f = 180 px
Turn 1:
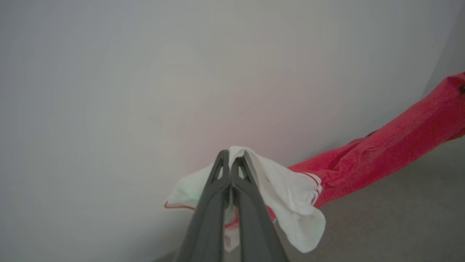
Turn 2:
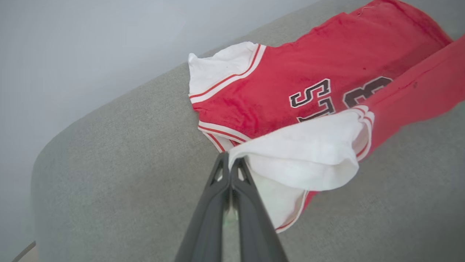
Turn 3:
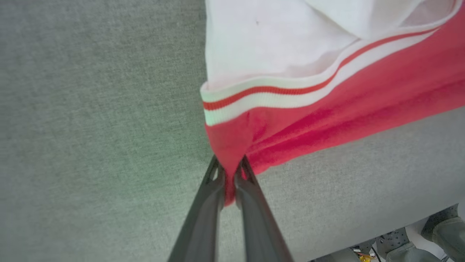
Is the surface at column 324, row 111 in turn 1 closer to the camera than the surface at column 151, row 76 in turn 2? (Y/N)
Y
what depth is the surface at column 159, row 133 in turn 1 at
264 mm
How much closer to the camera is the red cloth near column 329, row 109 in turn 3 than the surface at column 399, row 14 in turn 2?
198 mm
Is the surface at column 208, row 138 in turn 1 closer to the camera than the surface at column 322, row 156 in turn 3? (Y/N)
N
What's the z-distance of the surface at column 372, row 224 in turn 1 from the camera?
246 mm
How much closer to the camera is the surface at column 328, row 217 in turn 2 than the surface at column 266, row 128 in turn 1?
59 mm
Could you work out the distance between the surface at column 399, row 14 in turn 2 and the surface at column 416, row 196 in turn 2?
331 mm
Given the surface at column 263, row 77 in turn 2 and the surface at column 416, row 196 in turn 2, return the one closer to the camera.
the surface at column 416, row 196 in turn 2
